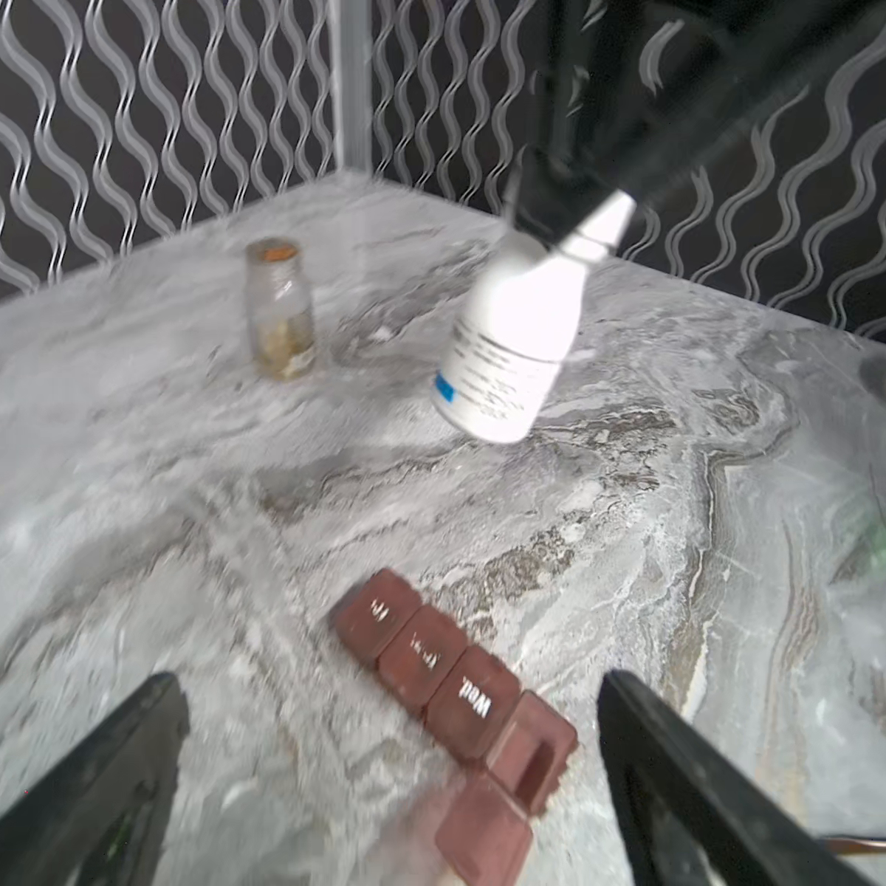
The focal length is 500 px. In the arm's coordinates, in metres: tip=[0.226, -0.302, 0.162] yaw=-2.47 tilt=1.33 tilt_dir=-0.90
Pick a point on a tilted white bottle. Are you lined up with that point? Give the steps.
Tilted white bottle: at (510, 345)
Going straight down, the gripper lands at: (386, 876)
Gap right in the image: about 0.034 m
Gap up in the image: about 0.079 m
Image right, in the arm's axes = (cos(yaw), sin(yaw)) = (cos(-2.47), sin(-2.47)) = (-0.783, -0.622)
Image up, in the arm's axes = (-sin(yaw), cos(yaw)) = (0.622, -0.783)
Move = gap right * image right + gap up * image up = 0.034 * (-0.783, -0.622) + 0.079 * (0.622, -0.783) = (0.023, -0.083) m
New position = tip + move = (0.226, -0.302) + (0.023, -0.083) = (0.249, -0.385) m
Length of the move = sqrt(0.023^2 + (-0.083)^2) = 0.086 m
Lined up (within 0.02 m)? 0.086 >= 0.02, so no
